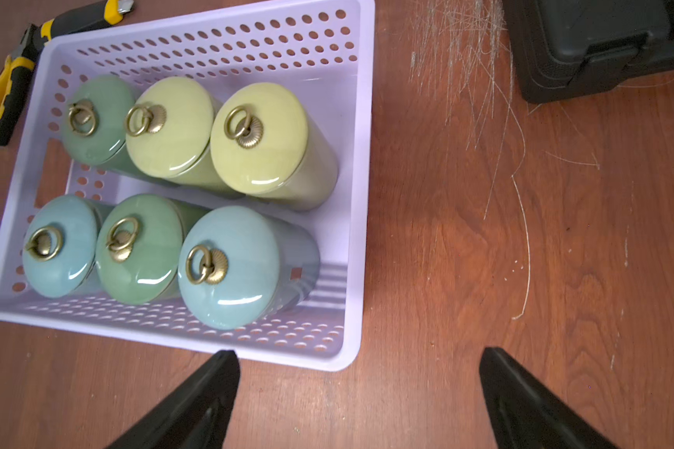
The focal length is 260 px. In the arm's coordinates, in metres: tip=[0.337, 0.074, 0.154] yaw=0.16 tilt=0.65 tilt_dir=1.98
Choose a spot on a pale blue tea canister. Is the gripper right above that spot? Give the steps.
Pale blue tea canister: at (63, 229)
Where the gripper would land: (392, 305)
Offset right in the picture ≈ -0.253 m
Offset up in the picture ≈ 0.057 m
Picture right, in the arm's axes = (cos(yaw), sin(yaw)) = (cos(0.16), sin(0.16)) = (0.987, 0.159)
Picture up, in the arm's axes = (-sin(yaw), cos(yaw)) = (-0.159, 0.987)
Move = offset right × picture right + offset up × picture up = -0.253 × (0.987, 0.159) + 0.057 × (-0.159, 0.987) = (-0.259, 0.016) m
Target = tip + move = (0.337, 0.074) + (-0.259, 0.016) = (0.078, 0.090) m
Distance to move = √((-0.259)² + 0.016²) = 0.259 m
Lined up (within 0.02 m)? 0.259 ≥ 0.02, so no
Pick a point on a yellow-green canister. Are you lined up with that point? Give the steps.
Yellow-green canister: at (169, 117)
Where the gripper would land: (392, 305)
Offset right in the picture ≈ -0.161 m
Offset up in the picture ≈ 0.135 m
Picture right, in the arm's axes = (cos(yaw), sin(yaw)) = (cos(0.16), sin(0.16)) = (0.987, 0.159)
Picture up, in the arm's axes = (-sin(yaw), cos(yaw)) = (-0.159, 0.987)
Move = offset right × picture right + offset up × picture up = -0.161 × (0.987, 0.159) + 0.135 × (-0.159, 0.987) = (-0.180, 0.108) m
Target = tip + move = (0.337, 0.074) + (-0.180, 0.108) = (0.157, 0.182) m
Distance to move = √((-0.180)² + 0.108²) = 0.210 m
Lined up (within 0.02 m)? 0.210 ≥ 0.02, so no
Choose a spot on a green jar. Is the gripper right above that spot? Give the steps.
Green jar: at (146, 227)
Where the gripper would land: (392, 305)
Offset right in the picture ≈ -0.175 m
Offset up in the picture ≈ 0.058 m
Picture right, in the arm's axes = (cos(yaw), sin(yaw)) = (cos(0.16), sin(0.16)) = (0.987, 0.159)
Picture up, in the arm's axes = (-sin(yaw), cos(yaw)) = (-0.159, 0.987)
Move = offset right × picture right + offset up × picture up = -0.175 × (0.987, 0.159) + 0.058 × (-0.159, 0.987) = (-0.182, 0.029) m
Target = tip + move = (0.337, 0.074) + (-0.182, 0.029) = (0.155, 0.103) m
Distance to move = √((-0.182)² + 0.029²) = 0.184 m
Lined up (within 0.02 m)? 0.184 ≥ 0.02, so no
